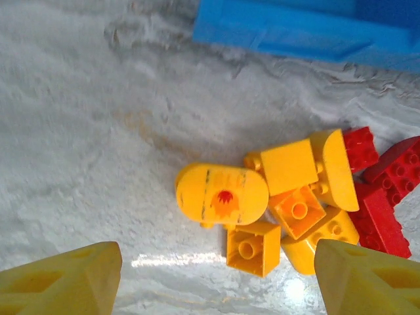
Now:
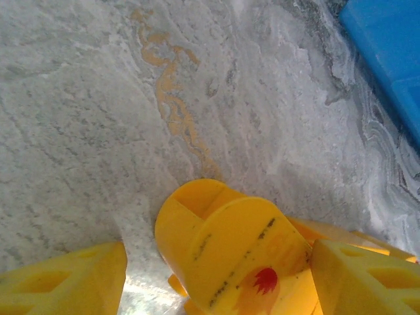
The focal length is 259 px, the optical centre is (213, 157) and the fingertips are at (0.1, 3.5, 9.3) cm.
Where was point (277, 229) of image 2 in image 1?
[213, 172]
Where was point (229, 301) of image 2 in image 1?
[211, 213]
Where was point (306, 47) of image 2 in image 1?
[200, 60]
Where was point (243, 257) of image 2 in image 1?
[204, 193]
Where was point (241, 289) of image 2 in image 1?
[213, 206]
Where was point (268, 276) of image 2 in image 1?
[224, 194]
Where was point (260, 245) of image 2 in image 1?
[209, 184]
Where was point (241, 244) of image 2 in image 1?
[199, 189]
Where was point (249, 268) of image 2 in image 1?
[211, 196]
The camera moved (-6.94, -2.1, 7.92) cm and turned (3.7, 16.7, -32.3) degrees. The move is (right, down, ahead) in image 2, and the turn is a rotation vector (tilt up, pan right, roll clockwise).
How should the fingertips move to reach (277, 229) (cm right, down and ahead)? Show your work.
In image 1: (213, 172)
Lens distortion: small
Without the rotation = (213, 172) rotated by (-3.7, -16.7, 32.3) degrees = (126, 165)
Disparity in x = 126 - 277 = -151 px
Pixels from centre = 126 - 213 = -87 px
Depth = (focal length × move right - pixels from centre × move ahead) / disparity = (259 × (-6.94) - (-87) × 7.92) / (-151) = (-1797.46 - (-689.04)) / (-151) = -1108.42 / (-151) = 7.3 cm
Right of the camera = (x - centre x) × depth / focal length = (277 - 213) × 7.3 / 259 = 1.8 cm
Down from the camera = (y - centre y) × depth / focal length = (229 - 157) × 7.3 / 259 = 2.0 cm
Offset = (right, down, depth) - fingertips = (1.8, 2.0, 7.3) - (0.1, 3.5, 9.3) = (1.7, -1.5, -2.0) cm
Between the fingers? no
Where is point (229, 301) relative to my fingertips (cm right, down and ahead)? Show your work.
In image 1: (211, 213)
Lens distortion: small
Without the rotation = (211, 213) rotated by (-3.7, -16.7, 32.3) degrees = (99, 202)
Disparity in x = 99 - 229 = -130 px
Pixels from centre = 99 - 213 = -114 px
Depth = (focal length × move right - pixels from centre × move ahead) / disparity = (259 × (-6.94) - (-114) × 7.92) / (-130) = (-1797.46 - (-902.88)) / (-130) = -894.58 / (-130) = 6.9 cm
Right of the camera = (x - centre x) × depth / focal length = (229 - 213) × 6.9 / 259 = 0.4 cm
Down from the camera = (y - centre y) × depth / focal length = (301 - 157) × 6.9 / 259 = 3.8 cm
Offset = (right, down, depth) - fingertips = (0.4, 3.8, 6.9) - (0.1, 3.5, 9.3) = (0.3, 0.3, -2.4) cm
Between the fingers? yes
